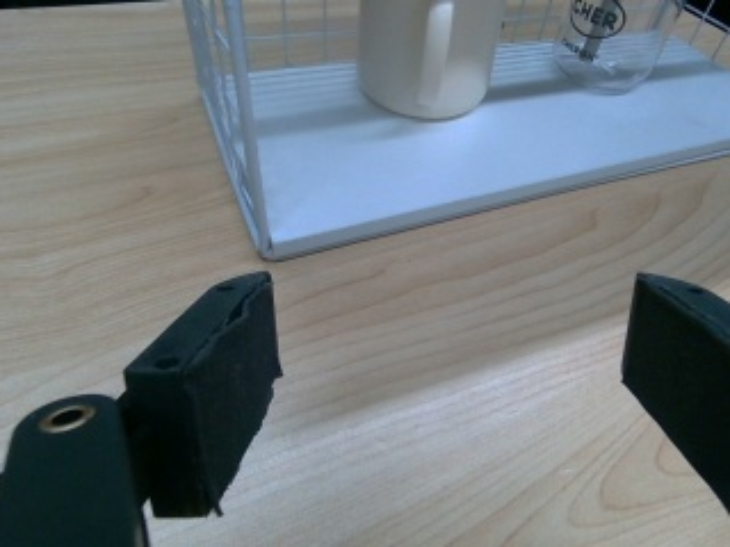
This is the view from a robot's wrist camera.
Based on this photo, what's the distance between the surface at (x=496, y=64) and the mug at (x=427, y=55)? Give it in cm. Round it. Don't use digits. Thirteen centimetres
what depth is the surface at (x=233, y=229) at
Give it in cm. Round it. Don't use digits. Twenty-five centimetres
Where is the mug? on the white rack, left of the clear glass
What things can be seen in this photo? A white mug and a clear glass container in a white wire rack, on a wooden surface, with dark gripper jaws in front.
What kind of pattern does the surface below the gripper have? light wood grain
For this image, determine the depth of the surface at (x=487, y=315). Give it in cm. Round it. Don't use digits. Twenty-two centimetres
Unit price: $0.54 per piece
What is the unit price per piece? The unit price is $0.54 per piece.
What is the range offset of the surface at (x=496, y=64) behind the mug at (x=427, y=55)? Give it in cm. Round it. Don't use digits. Eleven centimetres
